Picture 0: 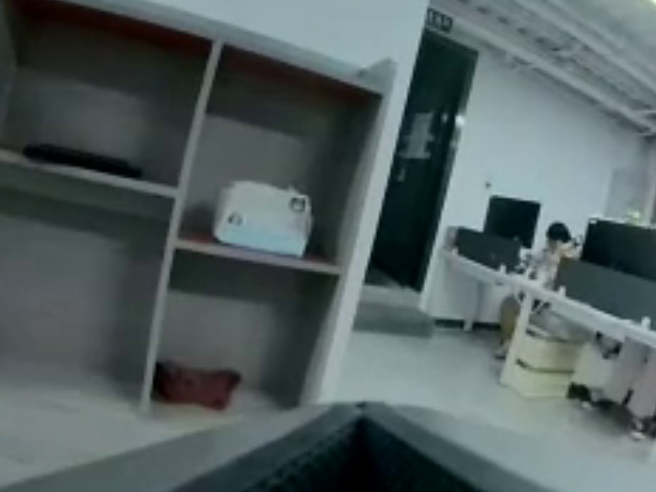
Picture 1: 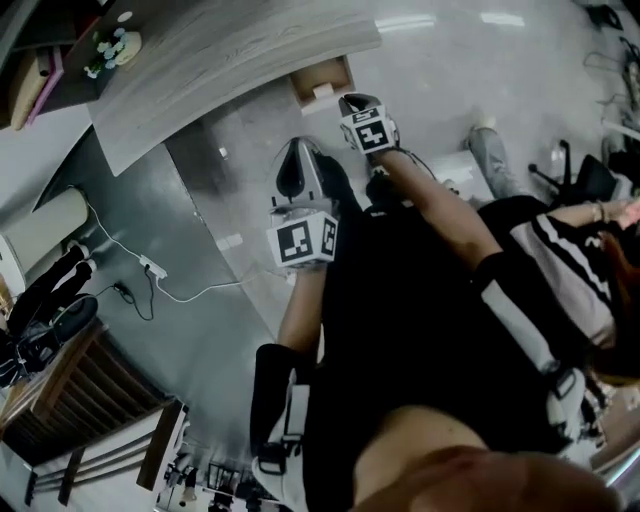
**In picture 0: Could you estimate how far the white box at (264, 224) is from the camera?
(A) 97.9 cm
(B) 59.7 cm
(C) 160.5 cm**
(B) 59.7 cm

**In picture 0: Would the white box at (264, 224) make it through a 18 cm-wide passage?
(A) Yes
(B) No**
(A) Yes

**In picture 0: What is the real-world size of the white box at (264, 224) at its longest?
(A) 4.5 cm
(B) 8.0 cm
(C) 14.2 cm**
(C) 14.2 cm

